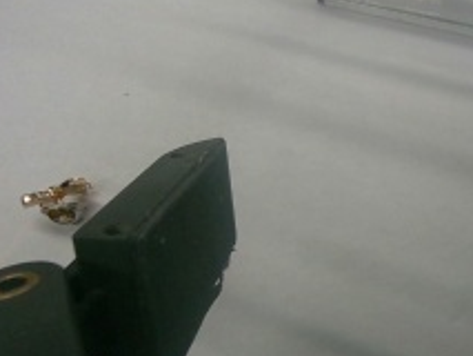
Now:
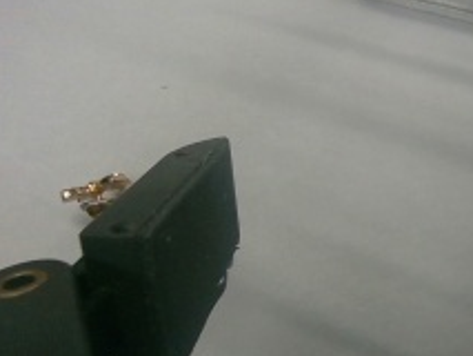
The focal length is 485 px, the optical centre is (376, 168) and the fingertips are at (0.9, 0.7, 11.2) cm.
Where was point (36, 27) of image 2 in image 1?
out of view
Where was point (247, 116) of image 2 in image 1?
[209, 122]
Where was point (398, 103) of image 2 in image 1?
[356, 106]
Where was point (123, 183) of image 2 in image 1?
[84, 187]
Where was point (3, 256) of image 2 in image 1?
out of view
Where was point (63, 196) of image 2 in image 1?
[23, 201]
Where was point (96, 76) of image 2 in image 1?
[57, 84]
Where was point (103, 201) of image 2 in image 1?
[63, 205]
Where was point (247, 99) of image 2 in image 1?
[209, 104]
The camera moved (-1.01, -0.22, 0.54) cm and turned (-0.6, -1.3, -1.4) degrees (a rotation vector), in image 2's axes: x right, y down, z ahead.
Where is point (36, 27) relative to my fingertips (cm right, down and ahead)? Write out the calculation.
In image 1: out of view, so can't triangulate
Depth ≈ 17.6 cm
Right of the camera ≈ -12.5 cm
Down from the camera ≈ -5.2 cm
From the fingertips = (right, down, depth) − fingertips = (-12.5, -5.2, 17.6) − (0.9, 0.7, 11.2) = (-13.4, -5.9, 6.4) cm
Between the fingers? no
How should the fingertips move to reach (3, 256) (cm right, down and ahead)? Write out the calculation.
In image 1: out of view, so can't triangulate
Depth ≈ 12.9 cm
Right of the camera ≈ -10.1 cm
Down from the camera ≈ 2.4 cm
From the fingertips = (right, down, depth) − fingertips = (-10.1, 2.4, 12.9) − (0.9, 0.7, 11.2) = (-11.0, 1.7, 1.7) cm
Between the fingers? no
